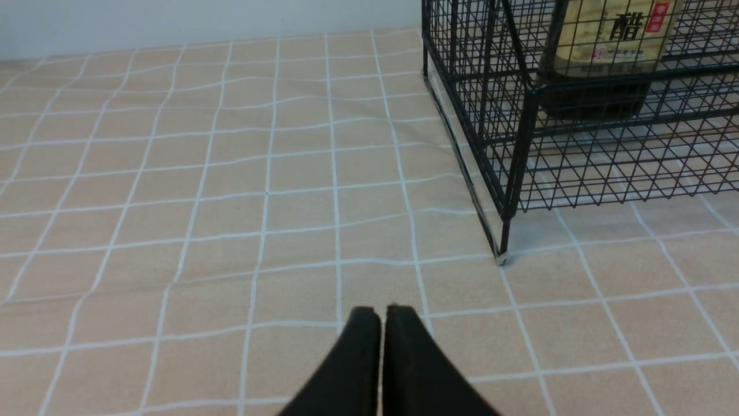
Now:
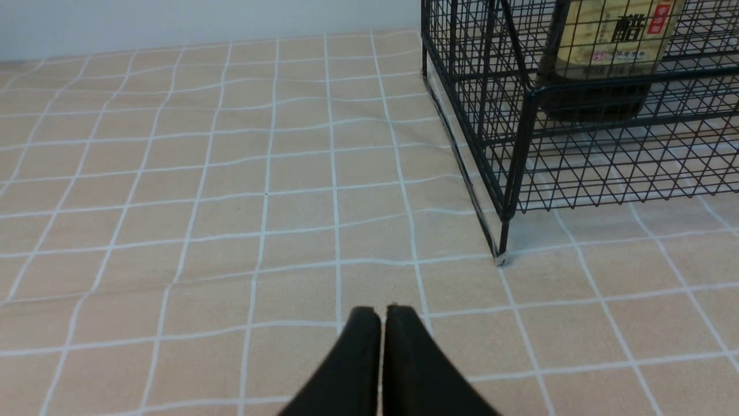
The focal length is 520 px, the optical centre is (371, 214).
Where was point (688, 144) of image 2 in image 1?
[690, 143]
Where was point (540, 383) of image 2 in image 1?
[541, 384]
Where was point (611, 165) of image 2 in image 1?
[612, 164]
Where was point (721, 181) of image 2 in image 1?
[724, 180]
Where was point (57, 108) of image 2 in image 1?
[57, 108]
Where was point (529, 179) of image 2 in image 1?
[530, 178]
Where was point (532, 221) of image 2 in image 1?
[533, 221]
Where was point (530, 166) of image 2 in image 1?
[531, 165]
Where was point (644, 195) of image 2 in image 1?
[646, 194]
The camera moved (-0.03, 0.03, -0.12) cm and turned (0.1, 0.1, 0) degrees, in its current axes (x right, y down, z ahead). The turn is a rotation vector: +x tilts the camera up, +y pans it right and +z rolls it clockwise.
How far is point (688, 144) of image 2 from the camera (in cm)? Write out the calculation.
In image 1: (690, 143)
Lens distortion: small
With the camera's turn undone = (690, 143) rotated by (-0.1, -0.1, 0) degrees = (689, 144)
Parallax in x = 689 − 688 = 1 px, too small to triangulate
Depth ≈ 39.6 cm
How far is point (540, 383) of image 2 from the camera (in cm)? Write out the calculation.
In image 1: (541, 384)
Lens distortion: small
With the camera's turn undone = (541, 384) rotated by (-0.1, -0.1, 0) degrees = (540, 385)
Parallax in y = 385 − 383 = 2 px, too small to triangulate
Depth ≈ 25.8 cm
